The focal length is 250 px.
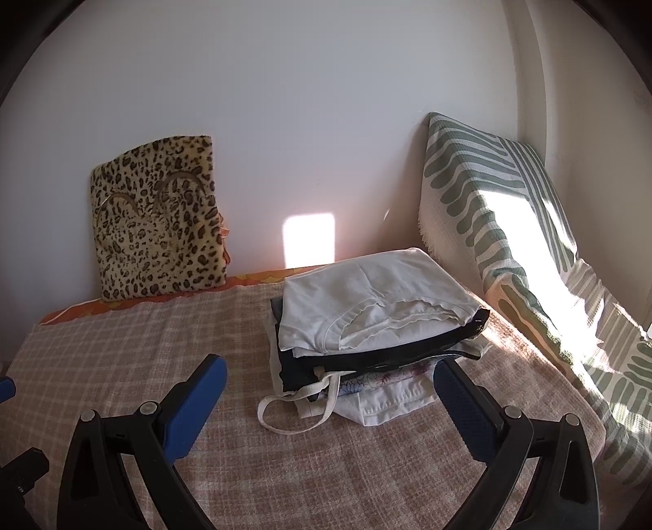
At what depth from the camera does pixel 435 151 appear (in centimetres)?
57.5

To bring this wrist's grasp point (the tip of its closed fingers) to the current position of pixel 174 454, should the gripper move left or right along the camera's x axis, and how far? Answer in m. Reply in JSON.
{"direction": "left", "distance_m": 0.050}

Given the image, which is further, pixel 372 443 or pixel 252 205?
pixel 252 205

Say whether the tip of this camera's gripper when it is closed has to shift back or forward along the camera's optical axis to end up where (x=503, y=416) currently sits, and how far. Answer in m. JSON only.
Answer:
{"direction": "back", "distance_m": 0.070}

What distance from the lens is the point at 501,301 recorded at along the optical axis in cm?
46.2

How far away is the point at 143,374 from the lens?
291 mm

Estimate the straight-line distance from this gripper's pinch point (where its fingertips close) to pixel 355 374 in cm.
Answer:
15.4

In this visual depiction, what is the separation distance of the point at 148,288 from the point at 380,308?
20.05 inches

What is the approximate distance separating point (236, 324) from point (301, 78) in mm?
575

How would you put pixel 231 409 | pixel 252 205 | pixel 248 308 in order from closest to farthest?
1. pixel 231 409
2. pixel 248 308
3. pixel 252 205

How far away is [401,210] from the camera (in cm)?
70.8

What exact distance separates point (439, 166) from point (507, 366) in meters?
0.522

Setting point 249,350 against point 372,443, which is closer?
point 372,443

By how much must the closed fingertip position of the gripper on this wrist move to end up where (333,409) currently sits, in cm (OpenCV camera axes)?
(0.4, 9.9, 11.6)

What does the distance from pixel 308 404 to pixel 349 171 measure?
563 mm

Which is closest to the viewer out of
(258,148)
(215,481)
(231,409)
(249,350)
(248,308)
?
(215,481)

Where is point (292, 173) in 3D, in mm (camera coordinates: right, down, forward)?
(-90, -272, 579)

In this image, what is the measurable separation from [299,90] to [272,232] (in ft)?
1.247

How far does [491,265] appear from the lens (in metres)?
0.472

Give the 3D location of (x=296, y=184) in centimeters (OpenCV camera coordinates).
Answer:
(-8.2, -24.7, 59.6)

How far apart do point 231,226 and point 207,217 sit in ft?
0.392

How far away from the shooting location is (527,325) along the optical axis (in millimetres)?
381

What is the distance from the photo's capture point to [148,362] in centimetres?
31.4

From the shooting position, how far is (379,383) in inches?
10.36

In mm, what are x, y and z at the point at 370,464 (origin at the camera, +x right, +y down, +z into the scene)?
(42, 184, 205)

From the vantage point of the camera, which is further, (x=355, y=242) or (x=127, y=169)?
(x=355, y=242)

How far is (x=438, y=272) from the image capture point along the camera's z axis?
1.161 feet
